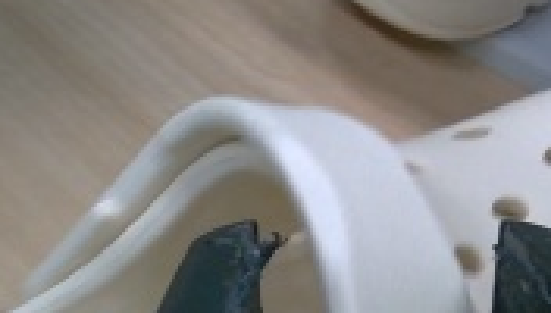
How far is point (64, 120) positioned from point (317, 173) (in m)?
0.18

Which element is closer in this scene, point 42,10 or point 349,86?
point 349,86

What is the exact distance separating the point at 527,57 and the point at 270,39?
99 millimetres

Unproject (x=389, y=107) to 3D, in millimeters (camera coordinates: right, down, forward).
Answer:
(42, -17, 250)

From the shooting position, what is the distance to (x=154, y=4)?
301 millimetres

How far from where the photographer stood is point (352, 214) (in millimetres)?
96

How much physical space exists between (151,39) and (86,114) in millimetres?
44

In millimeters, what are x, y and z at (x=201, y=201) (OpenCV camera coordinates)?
(-17, 11, 163)

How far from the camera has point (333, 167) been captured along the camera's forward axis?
0.10m

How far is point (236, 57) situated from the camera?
275 millimetres

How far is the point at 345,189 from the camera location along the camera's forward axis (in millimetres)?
99

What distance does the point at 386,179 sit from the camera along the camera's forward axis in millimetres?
110

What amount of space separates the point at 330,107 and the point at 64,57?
111mm

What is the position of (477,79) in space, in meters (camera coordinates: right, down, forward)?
(0.076, -0.028, 0.255)

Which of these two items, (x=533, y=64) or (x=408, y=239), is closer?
(x=408, y=239)

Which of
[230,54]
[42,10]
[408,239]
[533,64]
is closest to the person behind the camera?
[408,239]

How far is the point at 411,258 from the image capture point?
9.7 centimetres

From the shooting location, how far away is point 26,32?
0.30m

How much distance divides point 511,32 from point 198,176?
0.496ft

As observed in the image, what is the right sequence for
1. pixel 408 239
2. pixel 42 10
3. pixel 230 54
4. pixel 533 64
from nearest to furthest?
pixel 408 239, pixel 533 64, pixel 230 54, pixel 42 10

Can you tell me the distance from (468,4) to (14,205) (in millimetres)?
169

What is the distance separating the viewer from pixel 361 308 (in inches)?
3.47
